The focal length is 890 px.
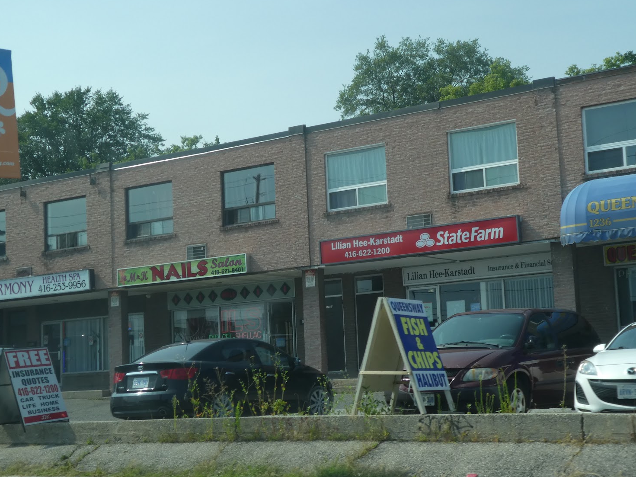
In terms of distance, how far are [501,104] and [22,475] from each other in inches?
591

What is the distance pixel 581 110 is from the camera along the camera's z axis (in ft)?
69.8

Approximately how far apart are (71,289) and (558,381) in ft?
65.8

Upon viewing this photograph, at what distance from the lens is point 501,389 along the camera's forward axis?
465 inches

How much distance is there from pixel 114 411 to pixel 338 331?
481 inches

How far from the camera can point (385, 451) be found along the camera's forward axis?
34.9ft

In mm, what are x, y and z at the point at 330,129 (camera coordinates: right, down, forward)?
(356, -3063, 25040)

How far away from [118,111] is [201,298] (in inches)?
1785

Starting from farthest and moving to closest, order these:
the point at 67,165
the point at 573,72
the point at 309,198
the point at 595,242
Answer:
the point at 67,165 → the point at 573,72 → the point at 309,198 → the point at 595,242

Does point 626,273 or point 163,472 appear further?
point 626,273

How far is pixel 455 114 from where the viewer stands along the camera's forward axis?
23092 mm

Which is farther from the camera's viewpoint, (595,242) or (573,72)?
(573,72)

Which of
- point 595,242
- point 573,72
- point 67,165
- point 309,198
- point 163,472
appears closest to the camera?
point 163,472

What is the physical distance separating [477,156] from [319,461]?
45.0ft

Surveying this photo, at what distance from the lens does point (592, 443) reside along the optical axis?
965 centimetres

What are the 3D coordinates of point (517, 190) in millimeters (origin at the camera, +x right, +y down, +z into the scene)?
(4977, -1188, 21975)

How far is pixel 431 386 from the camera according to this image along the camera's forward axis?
37.3ft

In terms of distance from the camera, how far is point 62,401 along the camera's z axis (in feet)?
47.6

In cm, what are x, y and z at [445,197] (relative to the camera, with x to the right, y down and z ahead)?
(331, -106, 2298)

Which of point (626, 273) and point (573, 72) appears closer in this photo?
point (626, 273)

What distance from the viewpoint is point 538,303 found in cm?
2290

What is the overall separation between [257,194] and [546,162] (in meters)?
8.82

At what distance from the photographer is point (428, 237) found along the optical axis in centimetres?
2255
